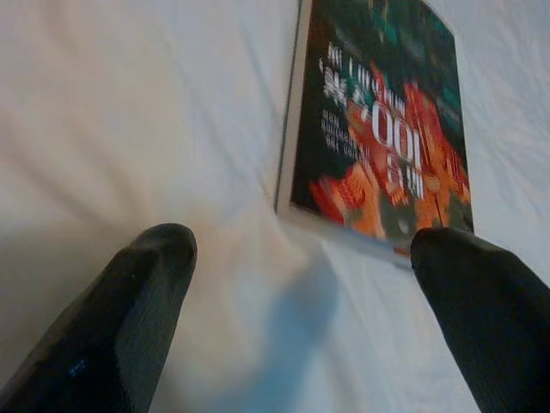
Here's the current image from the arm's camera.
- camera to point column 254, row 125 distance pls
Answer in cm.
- 15.0 cm.
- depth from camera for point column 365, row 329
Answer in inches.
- 6.2 in.
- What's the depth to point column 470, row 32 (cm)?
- 34.1 cm.
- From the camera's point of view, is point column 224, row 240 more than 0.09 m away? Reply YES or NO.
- YES.
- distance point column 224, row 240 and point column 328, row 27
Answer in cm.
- 13.0 cm.
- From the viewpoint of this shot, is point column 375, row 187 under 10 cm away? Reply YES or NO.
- NO.
